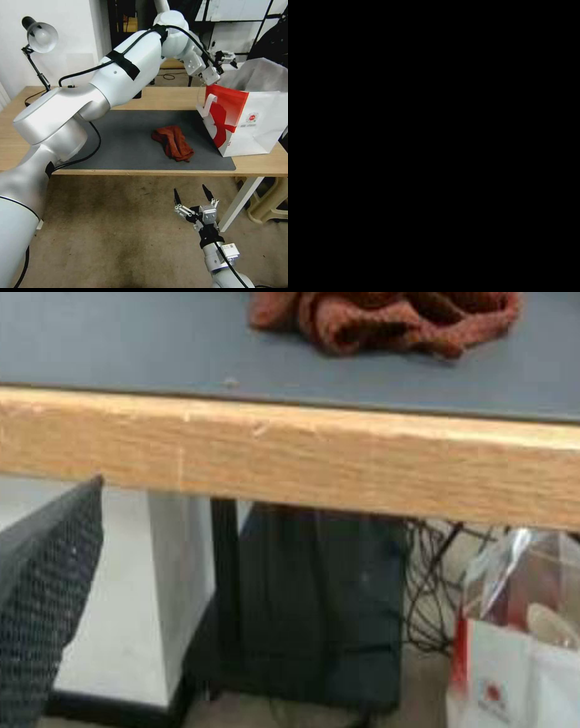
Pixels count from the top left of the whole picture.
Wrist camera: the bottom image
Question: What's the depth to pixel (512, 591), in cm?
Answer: 108.9 centimetres

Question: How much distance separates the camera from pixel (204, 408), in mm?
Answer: 198 millimetres

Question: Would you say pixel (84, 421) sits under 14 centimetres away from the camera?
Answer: no

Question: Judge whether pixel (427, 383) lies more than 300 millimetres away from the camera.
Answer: no

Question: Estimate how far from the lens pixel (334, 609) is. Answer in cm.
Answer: 130.6 centimetres

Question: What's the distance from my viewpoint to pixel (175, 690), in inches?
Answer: 46.4 inches

